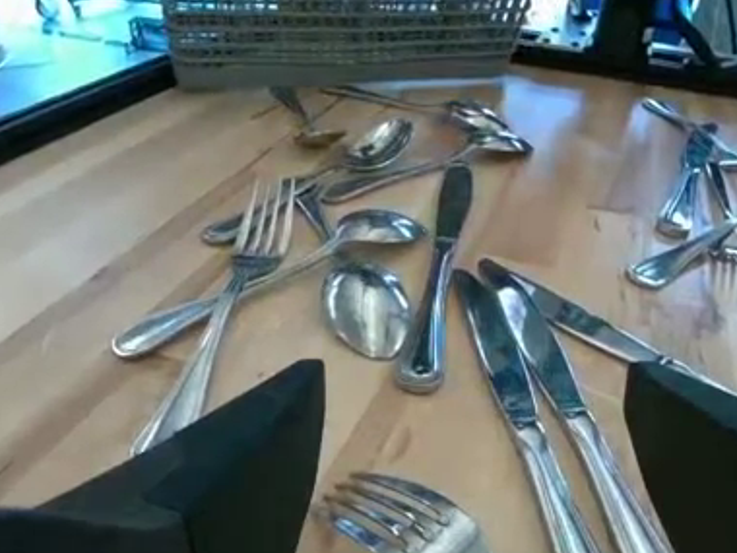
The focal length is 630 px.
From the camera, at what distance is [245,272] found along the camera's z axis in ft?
1.13

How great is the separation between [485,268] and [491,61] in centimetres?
34.2

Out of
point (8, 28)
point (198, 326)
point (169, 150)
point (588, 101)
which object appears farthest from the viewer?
point (8, 28)

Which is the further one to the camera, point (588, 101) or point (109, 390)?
point (588, 101)

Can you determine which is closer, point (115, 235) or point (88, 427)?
point (88, 427)

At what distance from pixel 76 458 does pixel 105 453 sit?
0.01m

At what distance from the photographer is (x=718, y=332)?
0.984 feet

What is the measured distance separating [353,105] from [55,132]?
0.765 feet

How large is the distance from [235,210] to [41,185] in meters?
0.15

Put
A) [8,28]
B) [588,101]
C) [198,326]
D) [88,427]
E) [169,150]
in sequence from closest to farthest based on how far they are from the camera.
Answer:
[88,427]
[198,326]
[169,150]
[588,101]
[8,28]

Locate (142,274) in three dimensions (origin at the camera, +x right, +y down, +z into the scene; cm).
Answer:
(-12.5, -0.1, 35.8)

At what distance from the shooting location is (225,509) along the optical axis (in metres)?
0.07

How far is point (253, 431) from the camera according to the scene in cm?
7.6

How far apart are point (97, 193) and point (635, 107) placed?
17.88 inches

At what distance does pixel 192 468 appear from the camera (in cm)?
6.7

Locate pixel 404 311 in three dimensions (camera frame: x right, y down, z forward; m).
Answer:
(0.019, 0.018, 0.318)

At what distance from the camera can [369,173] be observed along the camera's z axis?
431 millimetres

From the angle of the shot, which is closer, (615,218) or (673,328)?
(673,328)

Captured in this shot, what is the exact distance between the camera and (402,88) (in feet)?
1.93

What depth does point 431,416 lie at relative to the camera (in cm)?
27.5

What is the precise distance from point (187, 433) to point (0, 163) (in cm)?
44.7

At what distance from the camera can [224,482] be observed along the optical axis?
65 mm

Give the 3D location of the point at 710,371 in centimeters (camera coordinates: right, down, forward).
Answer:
(15.7, 4.3, 27.6)
